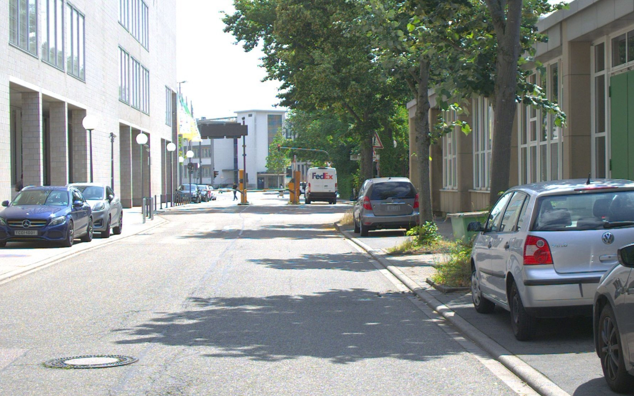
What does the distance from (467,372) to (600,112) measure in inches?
625

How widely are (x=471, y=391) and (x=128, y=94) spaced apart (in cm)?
5810

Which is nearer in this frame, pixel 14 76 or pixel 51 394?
pixel 51 394

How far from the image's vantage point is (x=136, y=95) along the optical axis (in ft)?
228

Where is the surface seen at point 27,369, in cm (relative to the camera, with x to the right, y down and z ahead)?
(-243, 144, 1031)

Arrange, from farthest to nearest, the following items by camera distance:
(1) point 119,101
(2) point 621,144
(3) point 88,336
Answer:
(1) point 119,101 → (2) point 621,144 → (3) point 88,336

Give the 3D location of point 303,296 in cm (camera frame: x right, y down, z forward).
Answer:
(-19, 133, 1667)

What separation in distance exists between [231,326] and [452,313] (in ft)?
8.94

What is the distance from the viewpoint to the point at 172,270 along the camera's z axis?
69.5 feet

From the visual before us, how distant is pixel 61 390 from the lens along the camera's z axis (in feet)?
30.0

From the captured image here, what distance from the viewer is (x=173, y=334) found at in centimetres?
1253

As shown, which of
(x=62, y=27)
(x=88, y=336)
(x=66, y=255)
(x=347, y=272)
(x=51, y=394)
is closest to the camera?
(x=51, y=394)

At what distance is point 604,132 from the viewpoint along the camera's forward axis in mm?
25023

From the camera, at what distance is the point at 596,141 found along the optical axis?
2503 cm

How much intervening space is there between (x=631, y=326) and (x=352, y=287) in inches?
393

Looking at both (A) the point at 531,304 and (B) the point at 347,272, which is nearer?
(A) the point at 531,304

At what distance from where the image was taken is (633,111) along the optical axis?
75.3 ft

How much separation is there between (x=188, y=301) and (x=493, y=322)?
444 centimetres

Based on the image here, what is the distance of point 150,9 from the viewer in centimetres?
7641

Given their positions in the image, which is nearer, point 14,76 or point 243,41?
point 14,76

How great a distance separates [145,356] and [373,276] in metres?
9.52

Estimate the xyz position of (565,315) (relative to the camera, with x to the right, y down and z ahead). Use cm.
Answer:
(223, 105, 1106)

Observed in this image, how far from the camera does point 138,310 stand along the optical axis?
14970 mm
